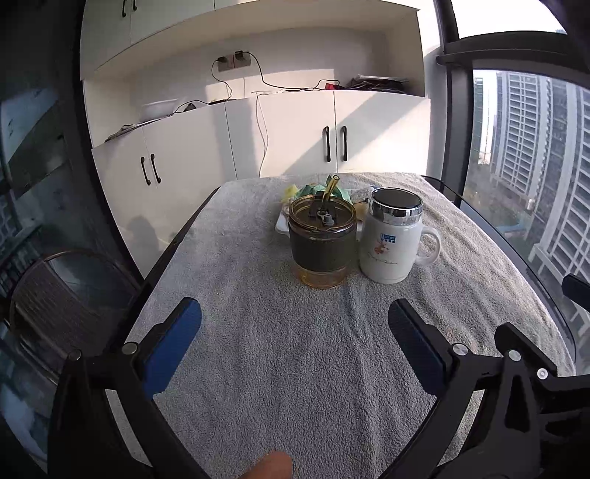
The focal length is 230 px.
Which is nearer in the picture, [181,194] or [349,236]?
[349,236]

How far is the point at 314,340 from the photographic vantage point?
0.25m

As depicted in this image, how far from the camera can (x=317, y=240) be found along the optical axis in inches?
10.40

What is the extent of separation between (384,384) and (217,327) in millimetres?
218

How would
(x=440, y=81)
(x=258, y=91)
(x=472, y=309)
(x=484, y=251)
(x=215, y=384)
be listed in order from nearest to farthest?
(x=215, y=384) → (x=472, y=309) → (x=484, y=251) → (x=440, y=81) → (x=258, y=91)

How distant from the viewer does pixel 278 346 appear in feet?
0.81

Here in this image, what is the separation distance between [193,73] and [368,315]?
1.34m

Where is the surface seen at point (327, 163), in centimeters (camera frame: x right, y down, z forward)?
(12.6, -26.5, 80.7)

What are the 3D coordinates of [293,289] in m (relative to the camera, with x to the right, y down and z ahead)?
(0.000, 0.079, 0.325)

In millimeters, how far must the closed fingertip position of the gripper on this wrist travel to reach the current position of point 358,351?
158

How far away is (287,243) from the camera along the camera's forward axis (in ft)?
1.39

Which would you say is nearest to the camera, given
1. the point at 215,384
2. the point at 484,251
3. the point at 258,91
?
the point at 215,384

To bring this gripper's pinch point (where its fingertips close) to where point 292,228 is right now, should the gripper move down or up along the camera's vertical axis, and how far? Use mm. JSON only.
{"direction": "up", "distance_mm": 44}

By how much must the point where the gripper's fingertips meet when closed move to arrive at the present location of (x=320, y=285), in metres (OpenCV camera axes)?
(0.039, 0.036, 0.183)

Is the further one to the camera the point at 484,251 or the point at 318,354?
the point at 484,251

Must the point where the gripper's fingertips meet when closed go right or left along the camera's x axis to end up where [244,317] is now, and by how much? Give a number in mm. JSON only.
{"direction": "left", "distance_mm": 65}

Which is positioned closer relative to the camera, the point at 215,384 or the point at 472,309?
the point at 215,384

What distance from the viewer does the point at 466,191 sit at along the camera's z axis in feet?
2.45

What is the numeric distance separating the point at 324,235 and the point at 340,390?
0.569ft

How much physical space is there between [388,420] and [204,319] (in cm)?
26.1

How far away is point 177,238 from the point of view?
1.565ft

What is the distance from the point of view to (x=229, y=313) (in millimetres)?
294

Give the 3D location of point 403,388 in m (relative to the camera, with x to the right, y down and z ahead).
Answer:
(0.116, 0.162, 0.179)

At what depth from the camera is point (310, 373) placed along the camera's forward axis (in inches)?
8.42

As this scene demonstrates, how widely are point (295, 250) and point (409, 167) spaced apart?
737 millimetres

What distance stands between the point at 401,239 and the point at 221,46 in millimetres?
1256

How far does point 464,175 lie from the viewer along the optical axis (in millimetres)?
713
